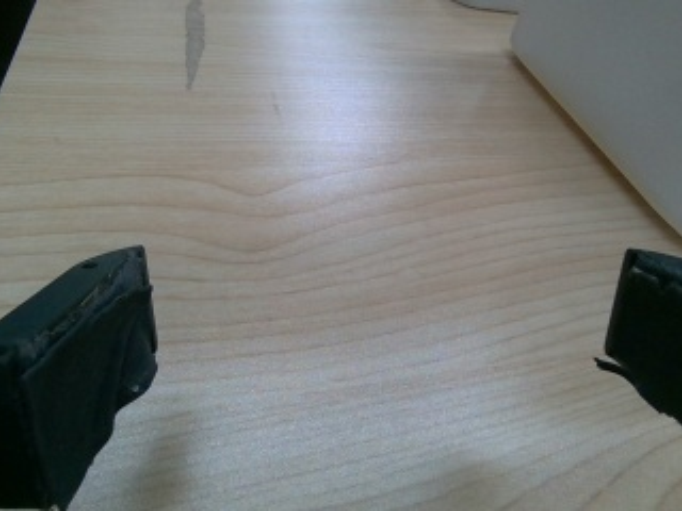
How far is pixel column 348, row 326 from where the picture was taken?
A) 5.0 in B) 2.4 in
A
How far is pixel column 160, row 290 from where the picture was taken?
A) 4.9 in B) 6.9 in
A
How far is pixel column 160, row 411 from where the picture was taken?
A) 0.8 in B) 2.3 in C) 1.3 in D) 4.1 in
D
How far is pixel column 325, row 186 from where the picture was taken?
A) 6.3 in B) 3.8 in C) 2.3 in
A
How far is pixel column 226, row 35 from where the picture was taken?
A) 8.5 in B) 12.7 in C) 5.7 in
A
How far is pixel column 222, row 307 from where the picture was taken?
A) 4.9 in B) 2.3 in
A
